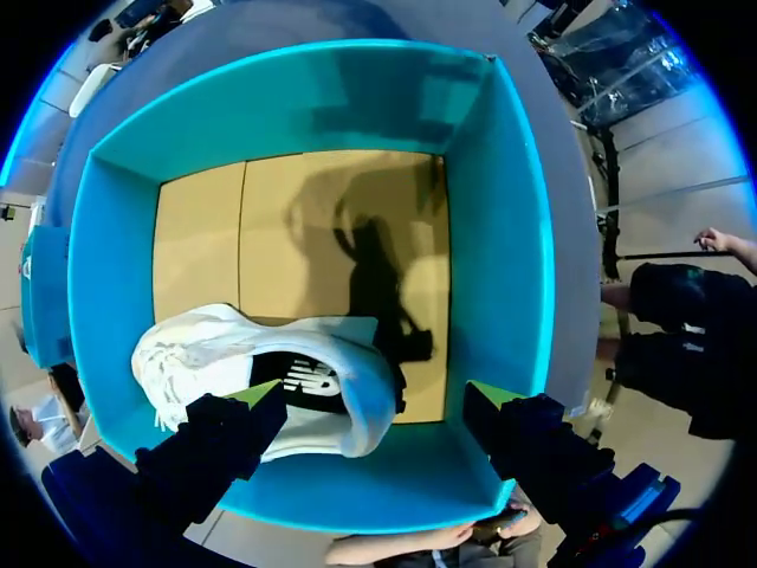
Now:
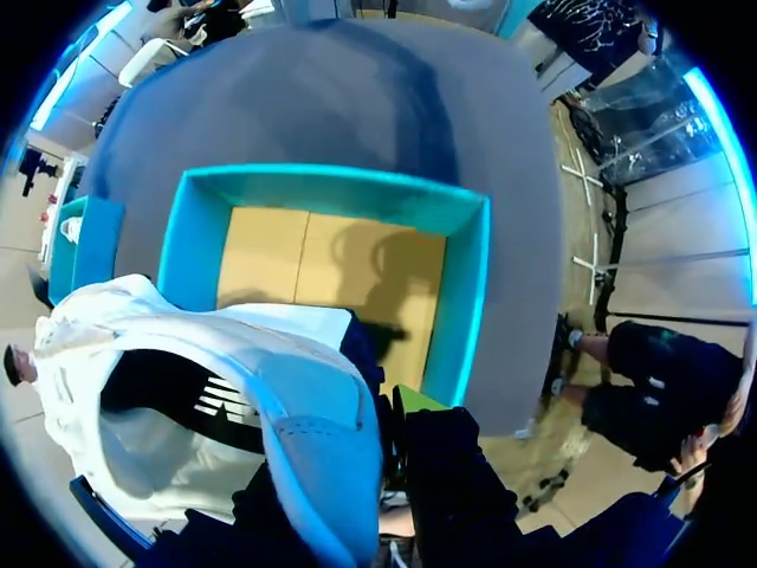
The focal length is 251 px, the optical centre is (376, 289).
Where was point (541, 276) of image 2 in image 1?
[572, 202]
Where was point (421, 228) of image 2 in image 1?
[405, 150]
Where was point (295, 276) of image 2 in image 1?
[236, 252]
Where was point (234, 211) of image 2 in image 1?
[162, 189]
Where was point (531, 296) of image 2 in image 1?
[568, 228]
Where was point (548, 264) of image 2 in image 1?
[576, 187]
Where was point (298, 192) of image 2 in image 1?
[216, 127]
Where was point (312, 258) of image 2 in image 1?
[256, 221]
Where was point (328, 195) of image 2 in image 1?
[256, 118]
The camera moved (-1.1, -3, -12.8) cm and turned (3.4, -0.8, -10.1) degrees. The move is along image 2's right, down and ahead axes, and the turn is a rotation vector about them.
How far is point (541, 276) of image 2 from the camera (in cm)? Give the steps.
In image 1: (572, 202)
Lens distortion: too large to triangulate
Depth ≈ 36.6 cm
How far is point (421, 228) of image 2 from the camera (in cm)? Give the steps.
In image 1: (405, 150)
Lens distortion: too large to triangulate
Depth ≈ 36.2 cm
